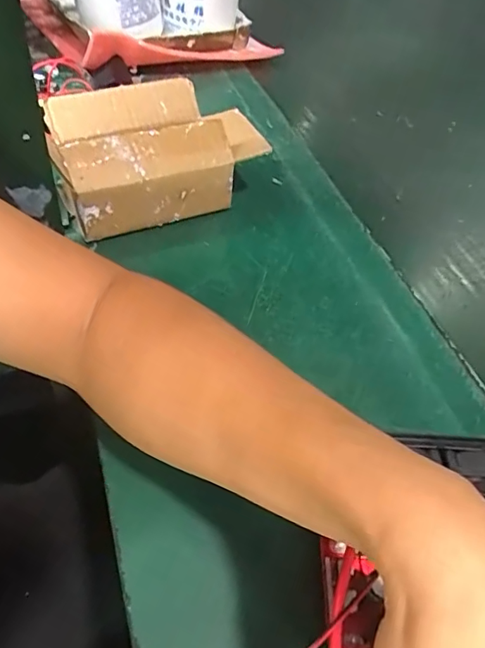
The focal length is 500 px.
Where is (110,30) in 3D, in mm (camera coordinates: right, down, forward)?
(-162, -359, 609)

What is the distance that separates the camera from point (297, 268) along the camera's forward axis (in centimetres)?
45.3

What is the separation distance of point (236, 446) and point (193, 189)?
11.58 inches

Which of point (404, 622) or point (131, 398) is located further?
point (131, 398)

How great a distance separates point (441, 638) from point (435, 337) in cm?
29.0

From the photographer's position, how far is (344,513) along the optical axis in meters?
0.172

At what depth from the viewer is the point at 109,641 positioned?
1.360 ft

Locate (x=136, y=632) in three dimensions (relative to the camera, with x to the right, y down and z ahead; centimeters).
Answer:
(-5.7, 16.5, 26.6)

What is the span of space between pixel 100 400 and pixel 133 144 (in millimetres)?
241

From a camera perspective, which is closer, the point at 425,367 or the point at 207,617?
the point at 207,617

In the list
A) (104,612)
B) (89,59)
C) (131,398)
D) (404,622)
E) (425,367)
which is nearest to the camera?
(404,622)

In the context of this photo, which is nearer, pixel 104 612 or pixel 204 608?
pixel 204 608

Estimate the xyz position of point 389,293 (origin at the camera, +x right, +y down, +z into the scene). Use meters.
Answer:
(0.127, -0.026, 0.431)

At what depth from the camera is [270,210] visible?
1.667 ft

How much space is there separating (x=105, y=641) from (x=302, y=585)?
22.4 cm

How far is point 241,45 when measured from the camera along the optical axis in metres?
0.700

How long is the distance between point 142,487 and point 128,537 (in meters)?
0.030

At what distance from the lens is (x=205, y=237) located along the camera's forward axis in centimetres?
47.5

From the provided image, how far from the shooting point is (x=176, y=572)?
0.286 metres

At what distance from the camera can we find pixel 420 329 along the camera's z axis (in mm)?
403

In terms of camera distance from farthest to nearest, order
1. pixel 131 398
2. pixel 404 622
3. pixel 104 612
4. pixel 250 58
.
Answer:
pixel 250 58 → pixel 104 612 → pixel 131 398 → pixel 404 622

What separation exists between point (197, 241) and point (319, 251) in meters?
0.115

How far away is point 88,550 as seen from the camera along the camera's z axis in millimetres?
449
